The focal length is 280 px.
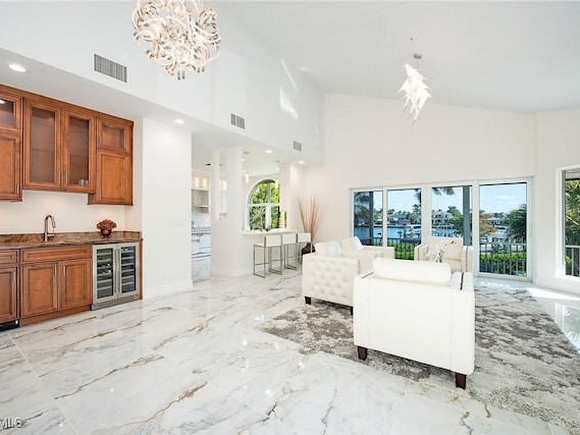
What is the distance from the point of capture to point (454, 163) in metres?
6.34

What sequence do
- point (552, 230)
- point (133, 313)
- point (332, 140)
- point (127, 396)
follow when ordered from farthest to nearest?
point (332, 140) → point (552, 230) → point (133, 313) → point (127, 396)

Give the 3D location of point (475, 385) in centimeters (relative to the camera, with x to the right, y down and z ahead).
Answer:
(143, 130, 226)

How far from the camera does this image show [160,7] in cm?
235

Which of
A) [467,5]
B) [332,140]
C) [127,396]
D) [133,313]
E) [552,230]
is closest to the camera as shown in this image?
[127,396]

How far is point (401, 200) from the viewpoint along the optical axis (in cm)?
710

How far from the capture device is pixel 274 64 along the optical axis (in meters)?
6.16

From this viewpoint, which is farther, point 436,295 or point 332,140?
point 332,140

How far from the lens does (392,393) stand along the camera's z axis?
83.1 inches

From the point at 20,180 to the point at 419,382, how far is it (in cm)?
472

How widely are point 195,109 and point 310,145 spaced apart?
371cm

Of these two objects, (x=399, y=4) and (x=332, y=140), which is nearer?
(x=399, y=4)

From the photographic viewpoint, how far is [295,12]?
4449mm

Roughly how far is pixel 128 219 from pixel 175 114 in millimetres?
1862

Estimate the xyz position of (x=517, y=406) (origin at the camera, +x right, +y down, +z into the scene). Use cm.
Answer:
(155, 130, 201)

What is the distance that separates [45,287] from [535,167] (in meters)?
8.11

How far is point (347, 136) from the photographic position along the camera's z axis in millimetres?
7671

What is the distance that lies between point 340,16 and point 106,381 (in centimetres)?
511

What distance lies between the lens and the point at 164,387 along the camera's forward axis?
211 centimetres

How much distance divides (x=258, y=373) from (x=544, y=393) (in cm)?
214

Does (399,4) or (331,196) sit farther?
(331,196)

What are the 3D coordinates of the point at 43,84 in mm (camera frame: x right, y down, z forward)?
(-2860, -1545, 3159)

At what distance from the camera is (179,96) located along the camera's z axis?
4.09 m
